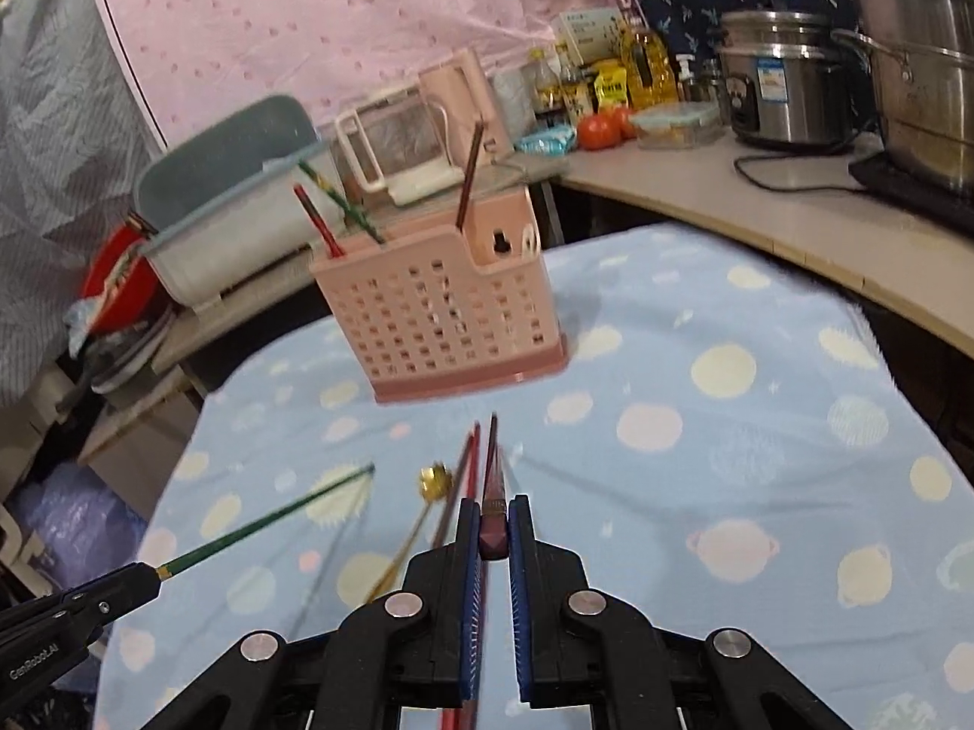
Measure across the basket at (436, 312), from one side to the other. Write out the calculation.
Real span: about 15.7 cm
Edges: (416, 218), (464, 392)
Apparent span = sqrt((464 - 416)^2 + (392 - 218)^2) = 180 px
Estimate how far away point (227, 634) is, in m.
0.268
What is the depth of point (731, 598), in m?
0.203
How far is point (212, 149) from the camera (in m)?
0.716
